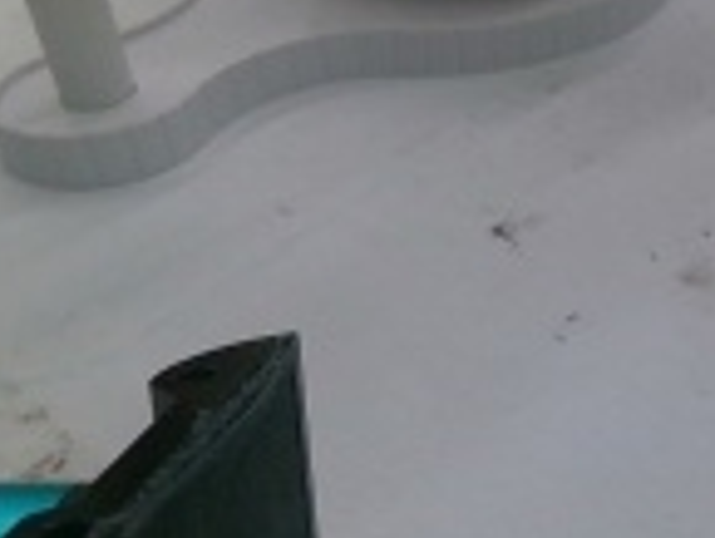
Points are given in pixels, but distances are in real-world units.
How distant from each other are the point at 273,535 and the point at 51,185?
23.4cm

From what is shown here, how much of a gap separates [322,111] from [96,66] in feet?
0.203

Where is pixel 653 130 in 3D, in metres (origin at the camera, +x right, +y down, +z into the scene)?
(0.086, -0.041, 0.307)

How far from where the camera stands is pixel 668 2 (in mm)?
375

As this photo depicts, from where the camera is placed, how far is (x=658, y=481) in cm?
19.9

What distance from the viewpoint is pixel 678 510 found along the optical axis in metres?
0.193

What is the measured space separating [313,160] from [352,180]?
1.6 centimetres

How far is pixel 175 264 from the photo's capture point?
27.8 cm

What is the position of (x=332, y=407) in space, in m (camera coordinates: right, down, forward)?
(-0.004, 0.029, 0.229)

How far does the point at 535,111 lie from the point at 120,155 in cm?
11.6

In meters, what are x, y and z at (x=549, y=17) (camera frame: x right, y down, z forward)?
(0.061, -0.079, 0.341)

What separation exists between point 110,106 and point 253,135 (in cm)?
3.8

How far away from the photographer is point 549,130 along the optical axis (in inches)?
12.30

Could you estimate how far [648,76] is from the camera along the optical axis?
0.332 m

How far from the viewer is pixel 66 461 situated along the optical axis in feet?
0.746

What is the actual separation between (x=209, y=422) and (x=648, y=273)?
18.5 centimetres

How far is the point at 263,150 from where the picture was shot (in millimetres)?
320

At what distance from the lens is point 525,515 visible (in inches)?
7.77
